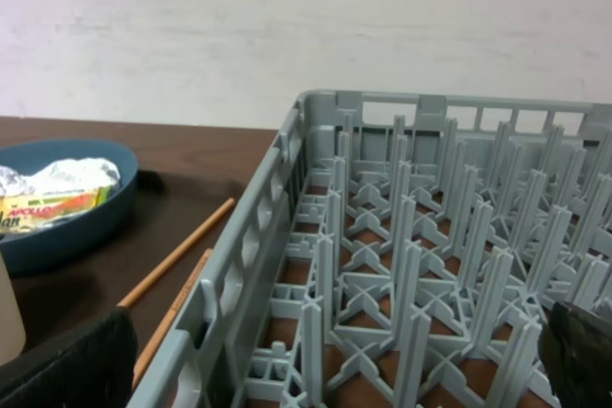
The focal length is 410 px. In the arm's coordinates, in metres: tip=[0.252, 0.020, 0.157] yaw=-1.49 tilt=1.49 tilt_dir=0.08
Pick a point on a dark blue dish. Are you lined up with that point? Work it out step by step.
Dark blue dish: pixel (34, 251)
Spot straight below the gripper: below the image
Offset right in the image ≈ -0.237 m
Offset up in the image ≈ 0.191 m
Image right, in the arm's axes = (cos(yaw), sin(yaw)) = (cos(-1.49), sin(-1.49)) = (0.081, -0.997)
Image up, in the arm's axes = (-sin(yaw), cos(yaw)) = (0.997, 0.081)
Move = offset right × image right + offset up × image up = -0.237 × (0.081, -0.997) + 0.191 × (0.997, 0.081) = (0.171, 0.252) m
Target = tip + move = (0.252, 0.020) + (0.171, 0.252) = (0.423, 0.272) m
Length of the move = √(0.171² + 0.252²) = 0.305 m
Lined up (within 0.02 m)? 0.305 ≥ 0.02, so no
